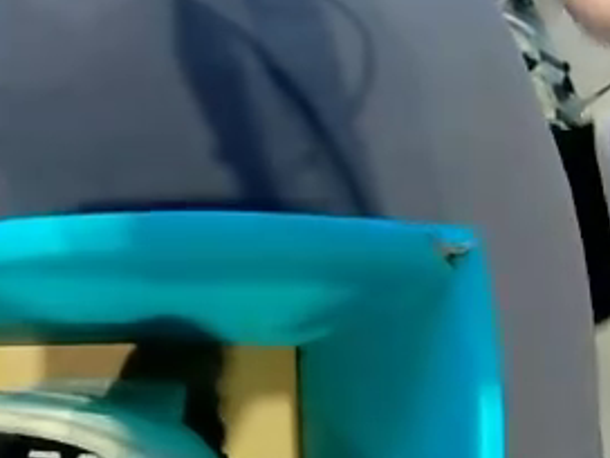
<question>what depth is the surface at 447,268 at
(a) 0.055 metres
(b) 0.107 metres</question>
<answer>(b)</answer>
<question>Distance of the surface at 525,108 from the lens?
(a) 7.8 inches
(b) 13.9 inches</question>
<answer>(b)</answer>
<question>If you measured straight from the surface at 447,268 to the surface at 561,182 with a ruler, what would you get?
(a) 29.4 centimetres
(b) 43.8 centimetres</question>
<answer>(a)</answer>
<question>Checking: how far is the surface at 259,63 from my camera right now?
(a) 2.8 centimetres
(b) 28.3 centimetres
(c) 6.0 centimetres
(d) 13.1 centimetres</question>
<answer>(b)</answer>
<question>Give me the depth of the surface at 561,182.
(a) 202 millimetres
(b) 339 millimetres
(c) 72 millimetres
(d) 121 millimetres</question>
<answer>(b)</answer>
